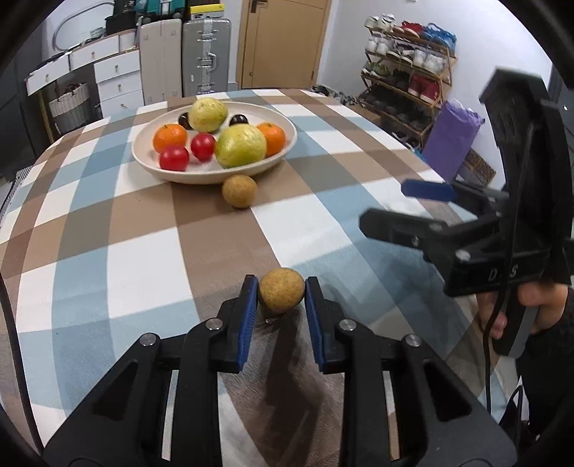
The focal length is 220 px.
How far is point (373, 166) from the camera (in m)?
0.275
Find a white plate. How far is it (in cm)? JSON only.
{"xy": [210, 172], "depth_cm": 17.3}
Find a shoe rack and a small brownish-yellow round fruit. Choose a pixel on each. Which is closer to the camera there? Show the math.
Shoe rack: at (371, 80), depth ≈ 142.7 cm
Small brownish-yellow round fruit: at (240, 188), depth ≈ 17.2 cm
Depths: 17.2 < 142.7
Answer: small brownish-yellow round fruit
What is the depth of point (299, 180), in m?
0.227
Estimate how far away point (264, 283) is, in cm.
11.3
